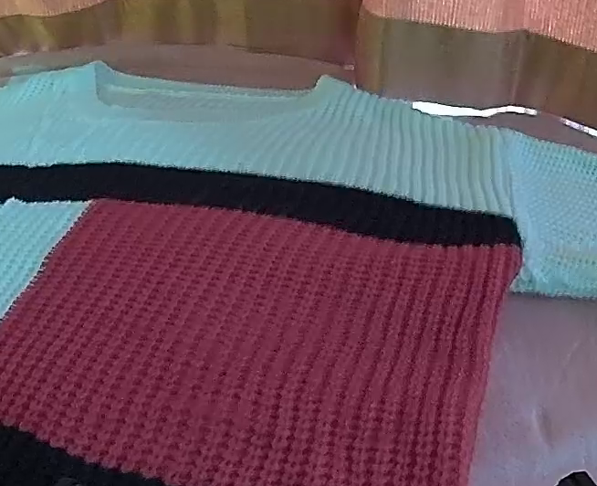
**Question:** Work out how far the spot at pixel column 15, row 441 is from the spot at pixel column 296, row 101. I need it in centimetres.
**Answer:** 33.7 cm

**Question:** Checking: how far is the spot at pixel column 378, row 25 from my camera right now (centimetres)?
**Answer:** 43.2 cm

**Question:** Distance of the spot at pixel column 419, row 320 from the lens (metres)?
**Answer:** 0.252 m

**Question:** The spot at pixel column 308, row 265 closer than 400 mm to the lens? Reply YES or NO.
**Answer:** YES

